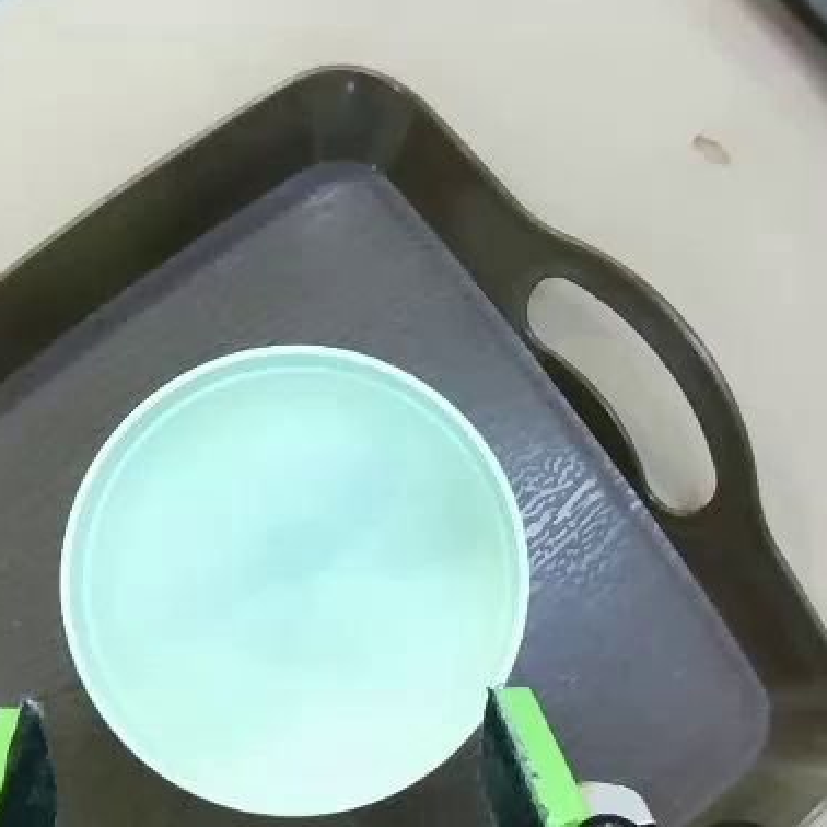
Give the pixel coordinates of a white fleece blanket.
can't see any white fleece blanket
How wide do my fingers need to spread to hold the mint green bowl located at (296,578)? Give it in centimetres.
11.3 centimeters
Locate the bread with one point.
not in the image
